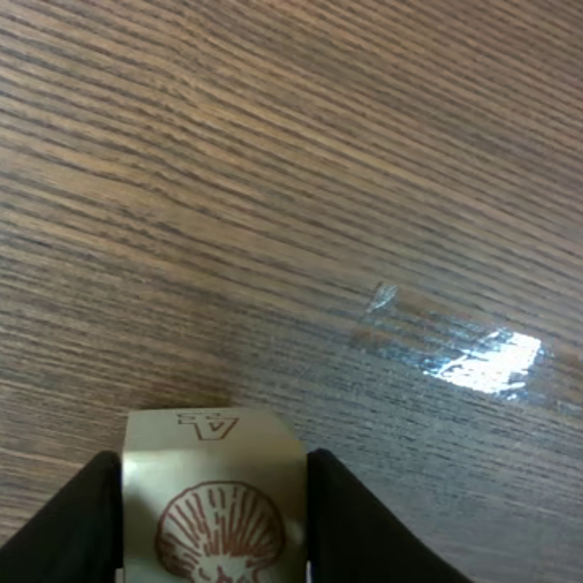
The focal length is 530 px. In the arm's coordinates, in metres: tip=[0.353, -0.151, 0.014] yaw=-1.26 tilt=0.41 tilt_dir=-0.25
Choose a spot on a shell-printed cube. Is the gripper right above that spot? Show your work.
Shell-printed cube: pixel (204, 470)
Where the gripper would land: (213, 479)
Error right in the picture ~ -0.004 m
Error up in the picture ~ 0.007 m
Picture right, in the arm's axes = (cos(yaw), sin(yaw)) = (cos(-1.26), sin(-1.26)) = (0.306, -0.952)
Picture up, in the arm's axes = (-sin(yaw), cos(yaw)) = (0.952, 0.306)
Move = error right * picture right + error up * picture up = -0.004 * (0.306, -0.952) + 0.007 * (0.952, 0.306) = (0.005, 0.006) m
Goal = tip + move = (0.353, -0.151) + (0.005, 0.006) = (0.358, -0.145) m
Distance to move = sqrt(0.005**2 + 0.006**2) = 0.008 m
Lined up (within 0.02 m)? 0.008 < 0.02, so yes
